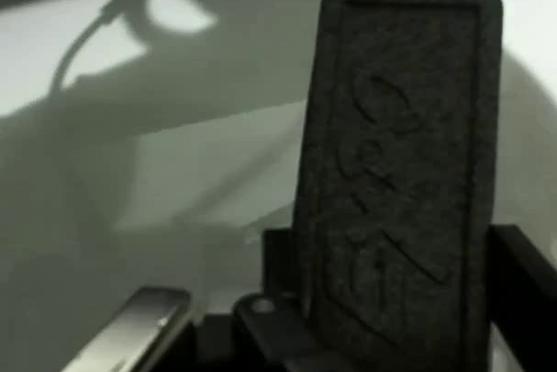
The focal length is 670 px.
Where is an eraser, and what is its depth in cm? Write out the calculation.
Pixel: (402, 174)
Edge pixels: (296, 193), (493, 201)
Apparent size = √((493 − 296)² + (201 − 193)²) = 197 px
Actual size ≈ 4.8 cm
Distance = focal length × actual size / apparent size = 670 × 4.8 / 197 = 16.3 cm
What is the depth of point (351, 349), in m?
0.157
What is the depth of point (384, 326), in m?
0.156
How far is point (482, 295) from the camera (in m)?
0.155
